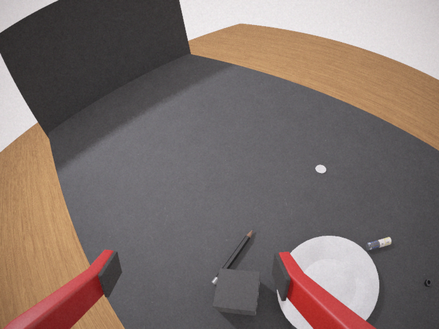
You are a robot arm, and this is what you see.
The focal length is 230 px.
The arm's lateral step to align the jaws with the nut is 37.7 cm right.
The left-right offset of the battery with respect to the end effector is 29.5 cm right.
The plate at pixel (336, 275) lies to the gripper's right.
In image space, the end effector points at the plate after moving down.
